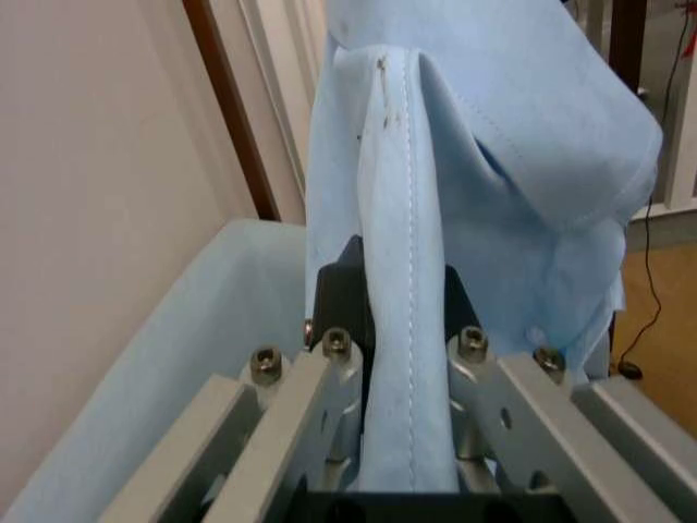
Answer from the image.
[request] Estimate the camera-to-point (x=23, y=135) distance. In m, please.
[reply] 0.462 metres
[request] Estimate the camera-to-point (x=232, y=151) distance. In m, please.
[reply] 0.893 metres
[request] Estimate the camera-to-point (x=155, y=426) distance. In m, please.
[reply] 0.478 metres
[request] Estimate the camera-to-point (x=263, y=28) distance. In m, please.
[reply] 1.012 metres
